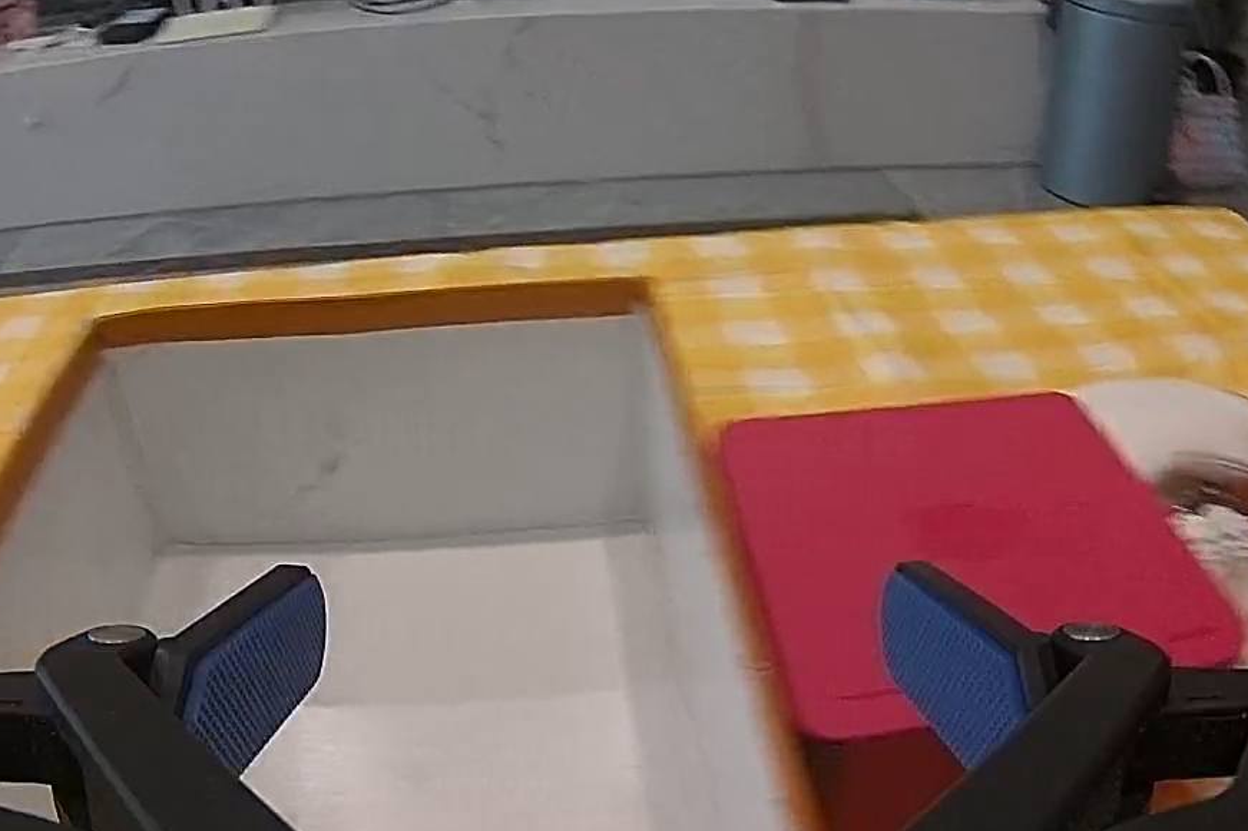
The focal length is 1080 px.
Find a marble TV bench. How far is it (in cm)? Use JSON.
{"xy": [311, 115], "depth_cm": 167.9}
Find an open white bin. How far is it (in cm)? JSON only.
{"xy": [383, 516], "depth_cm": 41.0}
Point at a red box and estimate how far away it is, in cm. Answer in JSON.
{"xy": [956, 530], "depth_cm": 25.1}
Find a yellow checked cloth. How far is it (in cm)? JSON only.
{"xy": [956, 287], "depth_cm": 60.3}
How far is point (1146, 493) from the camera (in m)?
0.26
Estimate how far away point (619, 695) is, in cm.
34.8
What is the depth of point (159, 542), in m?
0.41
